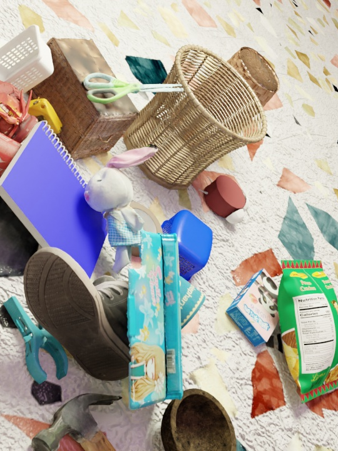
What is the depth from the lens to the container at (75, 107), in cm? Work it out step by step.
Opposite edges: (48, 40), (115, 144)
True size across the line of sight: about 22.0 cm
Size in the image = sqrt((115 - 48)^2 + (144 - 40)^2) = 124 px
Focal length: about 570 px
Distance = focal length * true size / size in the image = 570 * 22.0 / 124 = 101.1 cm
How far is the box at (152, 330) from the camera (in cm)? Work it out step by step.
Opposite edges: (153, 233), (156, 403)
True size across the line of sight: about 23.1 cm
Size in the image = sqrt((156 - 153)^2 + (403 - 233)^2) = 170 px
Distance = focal length * true size / size in the image = 570 * 23.1 / 170 = 77.5 cm
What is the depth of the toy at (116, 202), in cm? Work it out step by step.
Opposite edges: (138, 148), (113, 272)
True size across the line of sight: about 20.1 cm
Size in the image = sqrt((138 - 113)^2 + (272 - 148)^2) = 126 px
Distance = focal length * true size / size in the image = 570 * 20.1 / 126 = 90.9 cm
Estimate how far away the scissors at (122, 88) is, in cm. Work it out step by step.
Opposite edges: (85, 77), (183, 91)
True size across the line of sight: about 16.6 cm
Size in the image = sqrt((183 - 85)^2 + (91 - 77)^2) = 99 px
Distance = focal length * true size / size in the image = 570 * 16.6 / 99 = 95.6 cm
